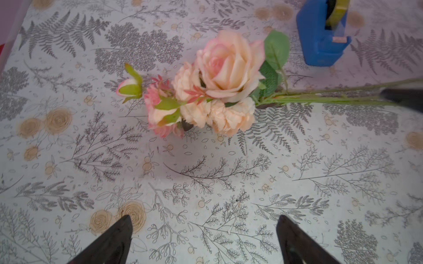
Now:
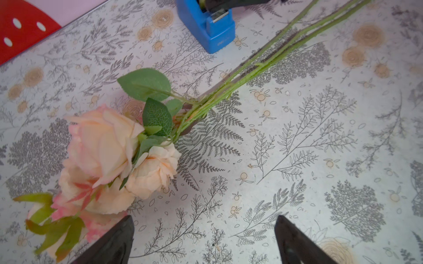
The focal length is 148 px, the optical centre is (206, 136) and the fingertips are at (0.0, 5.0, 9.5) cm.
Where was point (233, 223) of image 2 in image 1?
[260, 195]
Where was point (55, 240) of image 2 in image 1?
[168, 108]
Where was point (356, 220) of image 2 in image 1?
[352, 254]
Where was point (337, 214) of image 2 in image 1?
[341, 240]
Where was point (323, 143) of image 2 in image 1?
[357, 185]
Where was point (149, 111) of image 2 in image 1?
[261, 70]
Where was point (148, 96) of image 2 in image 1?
[267, 59]
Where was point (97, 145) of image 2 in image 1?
[231, 67]
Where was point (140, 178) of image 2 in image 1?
[232, 112]
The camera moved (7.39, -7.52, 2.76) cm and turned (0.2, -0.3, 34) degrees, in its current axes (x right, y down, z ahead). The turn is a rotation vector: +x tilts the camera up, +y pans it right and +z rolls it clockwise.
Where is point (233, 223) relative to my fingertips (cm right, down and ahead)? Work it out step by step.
Match in image 1: (260, 195)
Lens distortion: small
Without the rotation = (260, 195) rotated by (-0.2, 0.3, -34) degrees = (285, 155)
Disparity in y = 155 - 223 = -68 px
Pixels from centre = 155 - 136 = 19 px
Depth = (focal length × move down - pixels from centre × move ahead) / disparity = (148 × (-7.52) - 19 × 2.76) / (-68) = (-1112.96 - 52.44) / (-68) = -1165.4 / (-68) = 17.1 cm
Right of the camera ≈ 3.1 cm
Down from the camera ≈ 9.3 cm
Offset = (right, down, depth) - fingertips = (3.1, 9.3, 17.1) - (0.0, 5.0, 9.5) = (3.1, 4.3, 7.6) cm
If I closed now, would that point be between the fingertips? no
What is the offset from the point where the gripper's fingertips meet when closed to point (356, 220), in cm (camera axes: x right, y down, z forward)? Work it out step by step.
Match in image 1: (352, 254)
Lens distortion: small
Without the rotation = (352, 254) rotated by (-0.2, 0.3, -34) degrees = (395, 153)
Disparity in y = 153 - 220 = -67 px
Pixels from centre = 153 - 136 = 17 px
Depth = (focal length × move down - pixels from centre × move ahead) / disparity = (148 × (-7.52) - 17 × 2.76) / (-67) = (-1112.96 - 46.92) / (-67) = -1159.88 / (-67) = 17.3 cm
Right of the camera ≈ 17.6 cm
Down from the camera ≈ 9.2 cm
Offset = (right, down, depth) - fingertips = (17.6, 9.2, 17.3) - (0.0, 5.0, 9.5) = (17.6, 4.2, 7.8) cm
If I closed now, would that point be between the fingertips? no
